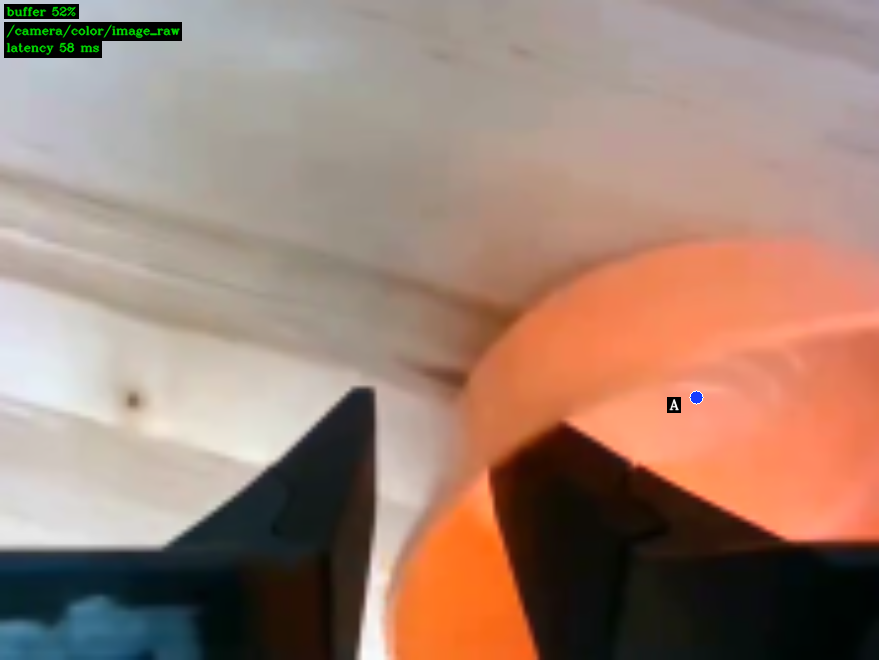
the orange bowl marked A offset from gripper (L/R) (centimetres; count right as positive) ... 5.0
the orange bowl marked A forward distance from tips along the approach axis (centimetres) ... 1.1
